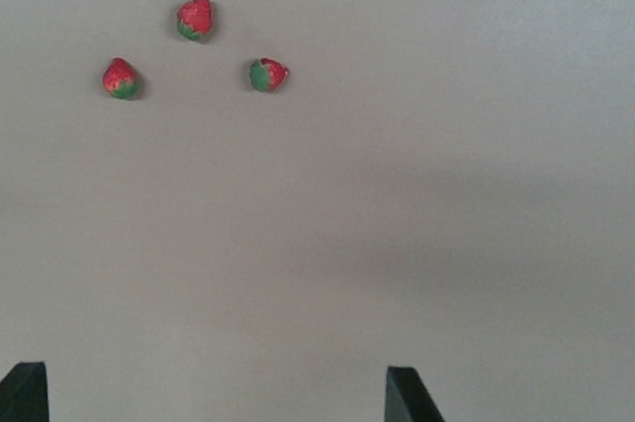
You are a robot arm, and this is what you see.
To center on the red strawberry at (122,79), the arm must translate left.
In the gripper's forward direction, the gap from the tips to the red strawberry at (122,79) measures fifteen inches.
